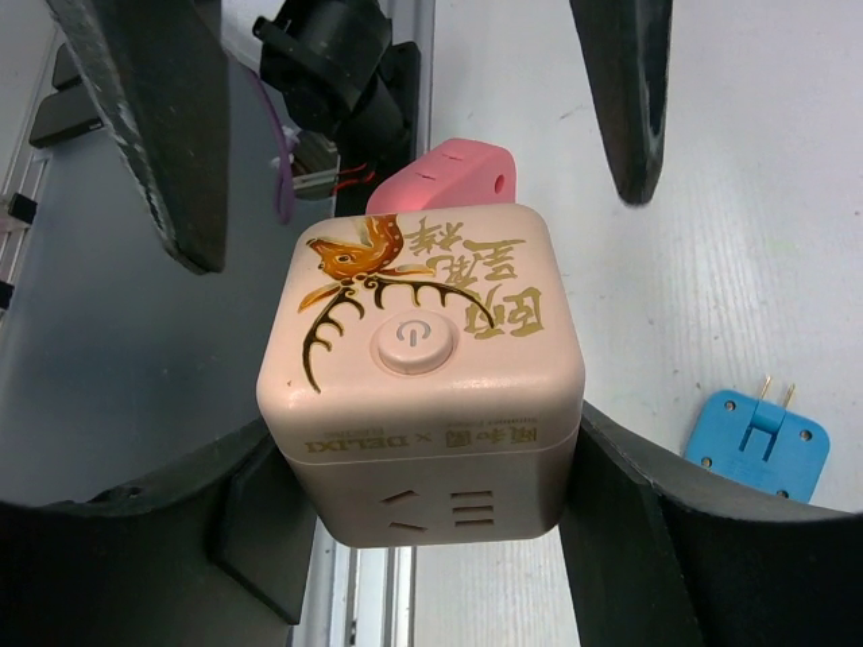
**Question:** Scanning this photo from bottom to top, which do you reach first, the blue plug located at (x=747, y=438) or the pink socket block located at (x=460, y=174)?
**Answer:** The blue plug.

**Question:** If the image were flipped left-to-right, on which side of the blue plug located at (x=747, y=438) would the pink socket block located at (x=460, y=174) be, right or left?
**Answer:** Right.

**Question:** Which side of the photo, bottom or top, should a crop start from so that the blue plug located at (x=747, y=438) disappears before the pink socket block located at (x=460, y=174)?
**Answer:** Bottom.

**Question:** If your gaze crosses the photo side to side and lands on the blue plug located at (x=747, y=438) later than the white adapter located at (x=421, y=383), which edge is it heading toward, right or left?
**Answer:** Right.

